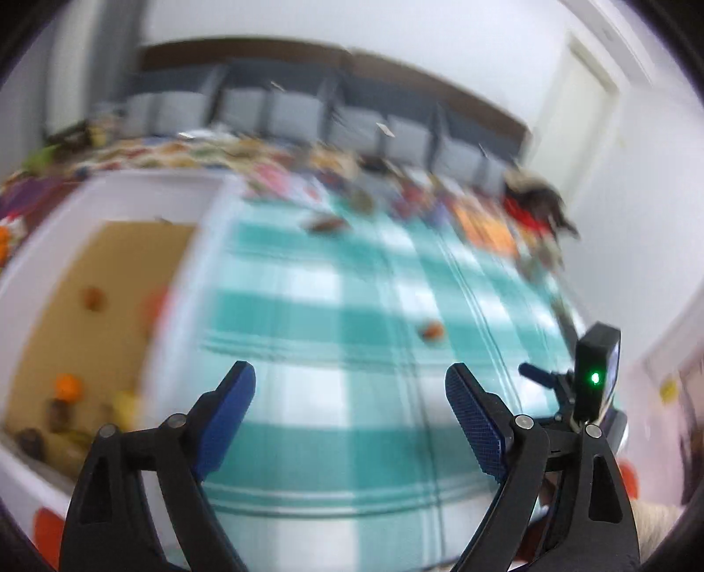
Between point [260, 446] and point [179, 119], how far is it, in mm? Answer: about 1440 millimeters
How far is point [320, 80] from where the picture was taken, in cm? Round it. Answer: about 102 centimeters
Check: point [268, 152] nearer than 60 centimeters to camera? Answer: no
